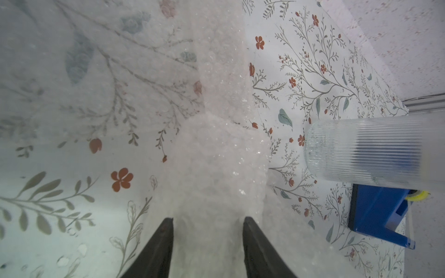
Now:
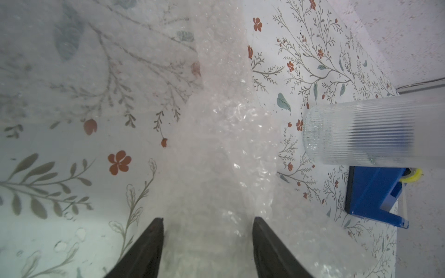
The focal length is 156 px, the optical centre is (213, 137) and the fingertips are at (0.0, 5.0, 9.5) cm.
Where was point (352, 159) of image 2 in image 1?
[354, 178]
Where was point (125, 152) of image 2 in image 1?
[128, 169]
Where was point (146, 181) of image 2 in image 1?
[147, 197]
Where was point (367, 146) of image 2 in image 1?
[370, 166]
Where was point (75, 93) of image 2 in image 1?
[82, 114]
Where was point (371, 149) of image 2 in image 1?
[374, 168]
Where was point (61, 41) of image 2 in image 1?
[71, 66]
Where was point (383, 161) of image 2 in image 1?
[386, 181]
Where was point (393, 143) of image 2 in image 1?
[398, 163]
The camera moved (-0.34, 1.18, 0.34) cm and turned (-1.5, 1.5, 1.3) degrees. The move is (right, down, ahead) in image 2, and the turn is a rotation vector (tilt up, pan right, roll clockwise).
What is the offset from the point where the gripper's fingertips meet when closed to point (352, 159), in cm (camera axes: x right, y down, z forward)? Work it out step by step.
Same point in image 1: (354, 178)
Lens distortion: small, but non-square pixels can throw off triangulation
Depth ~ 19.6 cm
Right of the camera ~ 17.7 cm
Down from the camera ~ 2.6 cm
Offset = (right, down, depth) - fingertips = (17.7, 2.6, 19.6) - (0.0, 5.0, 9.5) = (17.7, -2.4, 10.1) cm
Between the fingers? no
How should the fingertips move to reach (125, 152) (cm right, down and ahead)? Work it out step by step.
Same point in image 1: (128, 169)
Lens distortion: small, but non-square pixels can throw off triangulation
Depth ~ 11.9 cm
Right of the camera = (x - centre x) * depth / focal length = (125 - 213) * 11.9 / 156 = -6.7 cm
Down from the camera = (y - centre y) * depth / focal length = (152 - 137) * 11.9 / 156 = 1.1 cm
Offset = (right, down, depth) - fingertips = (-6.7, 1.1, 11.9) - (0.0, 5.0, 9.5) = (-6.7, -3.9, 2.4) cm
Between the fingers? no
